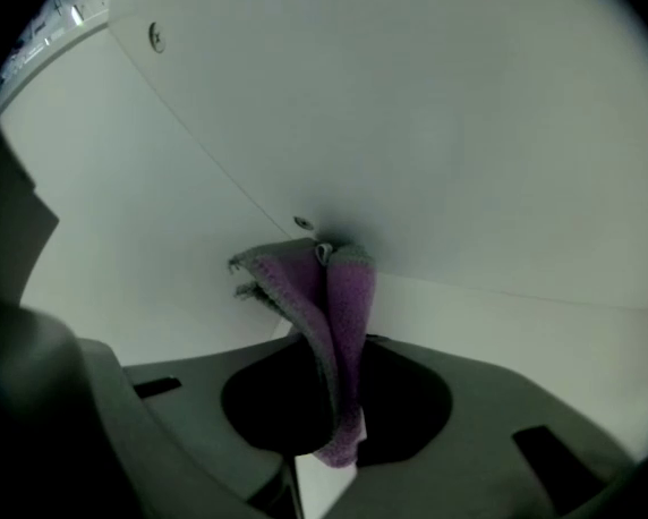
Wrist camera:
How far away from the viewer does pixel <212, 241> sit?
The depth is 103 mm.
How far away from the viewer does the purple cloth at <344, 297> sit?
The depth is 81 mm.
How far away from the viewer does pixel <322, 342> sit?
The depth is 76 mm.
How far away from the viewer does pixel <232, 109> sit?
The depth is 54 mm.
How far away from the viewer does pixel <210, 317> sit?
The depth is 108 mm.
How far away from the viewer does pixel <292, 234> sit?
The depth is 143 mm.
